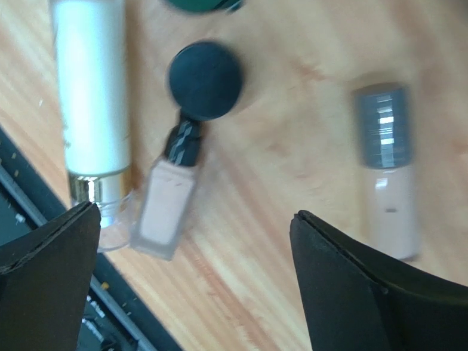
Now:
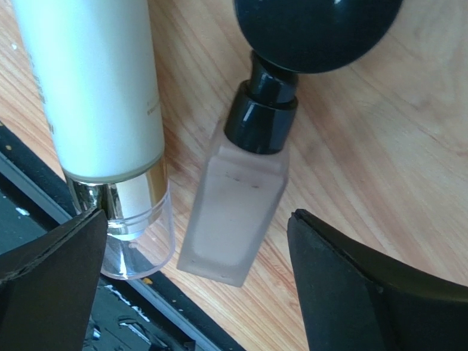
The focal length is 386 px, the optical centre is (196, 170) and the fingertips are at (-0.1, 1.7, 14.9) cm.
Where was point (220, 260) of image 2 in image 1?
[157, 240]
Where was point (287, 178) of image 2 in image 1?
[196, 182]
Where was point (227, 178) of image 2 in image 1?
[163, 180]
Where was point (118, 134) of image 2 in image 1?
[107, 148]
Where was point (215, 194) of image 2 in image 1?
[155, 191]
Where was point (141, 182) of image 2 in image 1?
[117, 180]
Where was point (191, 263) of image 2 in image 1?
[138, 244]
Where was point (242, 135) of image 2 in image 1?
[172, 154]
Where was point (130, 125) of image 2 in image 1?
[113, 143]
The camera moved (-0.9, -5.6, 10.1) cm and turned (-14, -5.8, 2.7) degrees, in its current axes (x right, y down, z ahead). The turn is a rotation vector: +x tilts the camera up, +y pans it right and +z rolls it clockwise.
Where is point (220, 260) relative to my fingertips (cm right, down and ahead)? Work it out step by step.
Same point in image 1: (157, 240)
Lens distortion: small
Without the rotation = (157, 240) rotated by (14, 5.8, -2.7) degrees = (198, 146)
Disparity in y = 146 - 260 = -114 px
Pixels from centre = 146 - 170 = -24 px
Depth = (focal length * move down - pixels from centre * move ahead) / disparity = (386 * (-5.6) - (-24) * 10.1) / (-114) = (-2161.6 - (-242.4)) / (-114) = -1919.2 / (-114) = 16.8 cm
Right of the camera = (x - centre x) * depth / focal length = (220 - 196) * 16.8 / 386 = 1.0 cm
Down from the camera = (y - centre y) * depth / focal length = (260 - 170) * 16.8 / 386 = 3.9 cm
From the fingertips = (right, down, depth) - fingertips = (1.0, 3.9, 16.8) - (-0.1, 1.7, 14.9) = (1.1, 2.2, 1.9) cm
Would closing now pinch that exact spot? no
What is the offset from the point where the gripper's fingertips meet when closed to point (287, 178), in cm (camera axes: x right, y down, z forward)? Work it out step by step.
Same point in image 1: (196, 182)
Lens distortion: small
Without the rotation = (196, 182) rotated by (14, 5.8, -2.7) degrees = (234, 85)
Disparity in y = 85 - 178 = -93 px
Pixels from centre = 85 - 170 = -85 px
Depth = (focal length * move down - pixels from centre * move ahead) / disparity = (386 * (-5.6) - (-85) * 10.1) / (-93) = (-2161.6 - (-858.5)) / (-93) = -1303.1 / (-93) = 14.0 cm
Right of the camera = (x - centre x) * depth / focal length = (287 - 196) * 14.0 / 386 = 3.3 cm
Down from the camera = (y - centre y) * depth / focal length = (178 - 170) * 14.0 / 386 = 0.3 cm
From the fingertips = (right, down, depth) - fingertips = (3.3, 0.3, 14.0) - (-0.1, 1.7, 14.9) = (3.4, -1.4, -0.9) cm
Would closing now pinch that exact spot? maybe
